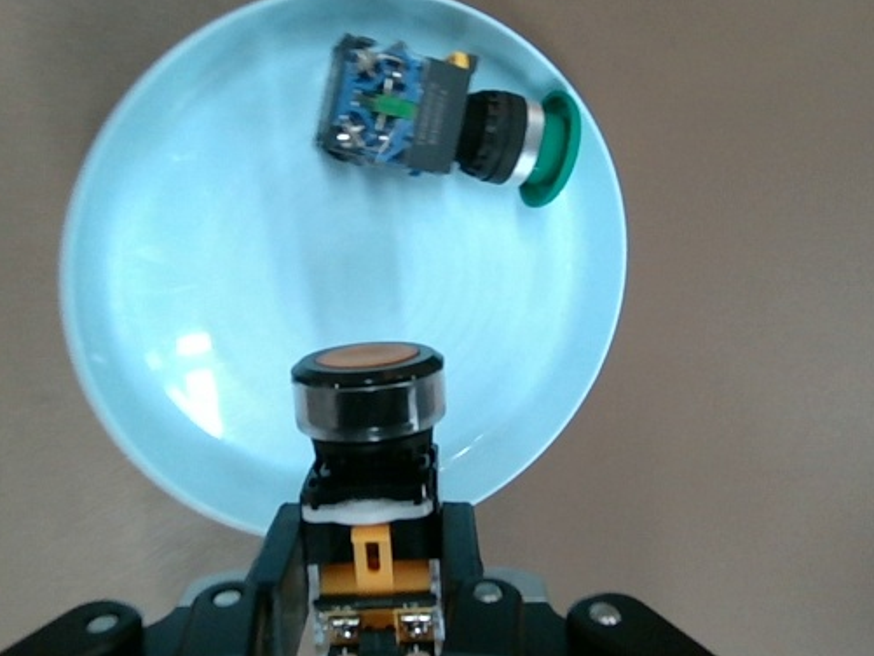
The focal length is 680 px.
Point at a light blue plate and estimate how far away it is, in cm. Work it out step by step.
Pixel: (229, 252)
Opposite edges: (61, 291), (621, 213)
Span in the image = √((621 - 61)² + (291 - 213)²) = 565 px
Physical span ≈ 18.2 cm
Depth = focal length · physical span / span in the image = 680 · 18.2 / 565 = 21.9 cm
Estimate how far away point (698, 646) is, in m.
0.10
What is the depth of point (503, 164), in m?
0.21
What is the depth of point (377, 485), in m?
0.14
